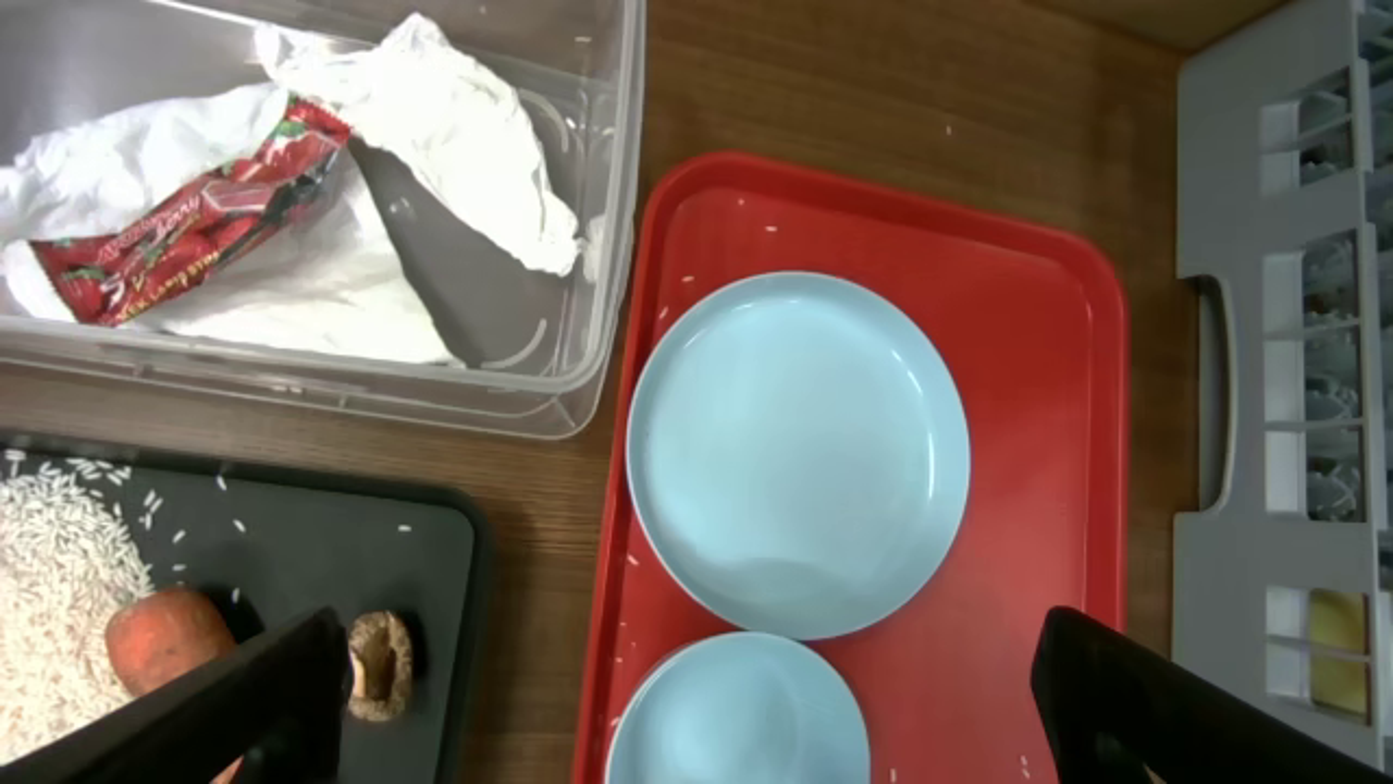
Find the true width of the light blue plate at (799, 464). Around 7.2 in across.
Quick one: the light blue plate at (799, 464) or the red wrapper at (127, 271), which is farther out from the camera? The light blue plate is the farther one.
